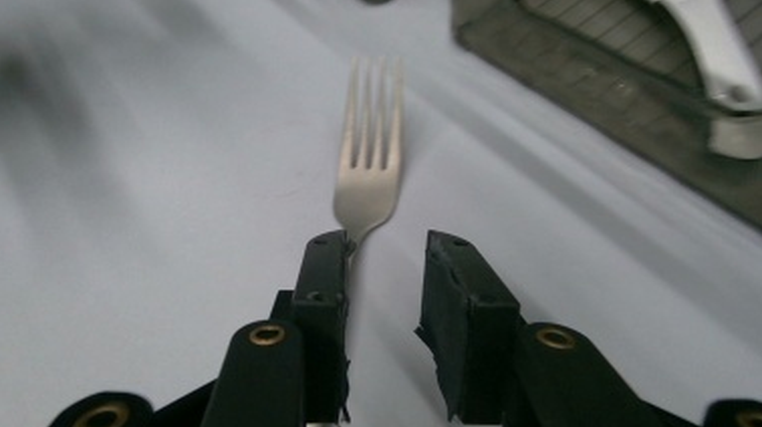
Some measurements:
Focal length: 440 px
Query: Any idea how wide the fork is? (Unit: cm) Number only.
Result: 2.6
Query: Give me the range from the camera to the fork. (Unit: cm) Number only.
Result: 17.5
